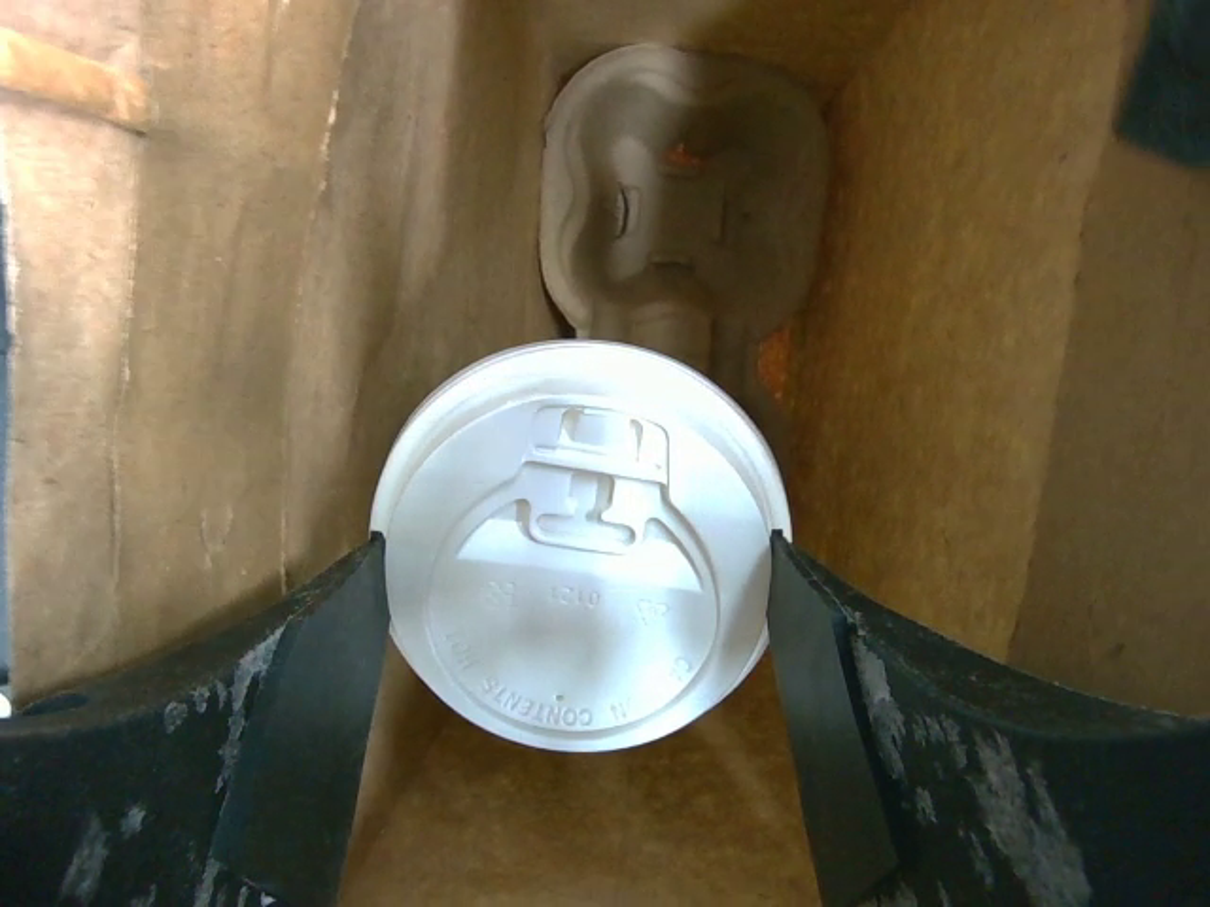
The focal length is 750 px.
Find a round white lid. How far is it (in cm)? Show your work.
Pixel: (581, 501)
Opposite edges: (534, 746), (617, 344)
Size in pixels = sqrt((617 - 534)^2 + (746 - 344)^2) = 410 px
True size ≈ 8.3 cm
Depth = focal length * true size / size in pixels = 750 * 8.3 / 410 = 15.2 cm
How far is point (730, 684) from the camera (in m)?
0.148
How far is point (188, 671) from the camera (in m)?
0.083
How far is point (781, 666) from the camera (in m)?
0.133
